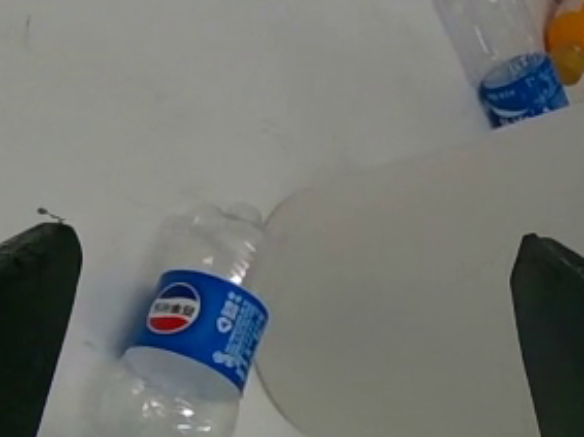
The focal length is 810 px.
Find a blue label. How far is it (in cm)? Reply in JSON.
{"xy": [207, 320], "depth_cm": 36.4}
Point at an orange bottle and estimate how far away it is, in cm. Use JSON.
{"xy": [578, 36], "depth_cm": 81.8}
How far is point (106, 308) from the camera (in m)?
0.387
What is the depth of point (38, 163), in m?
0.373
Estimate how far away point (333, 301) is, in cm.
41.3
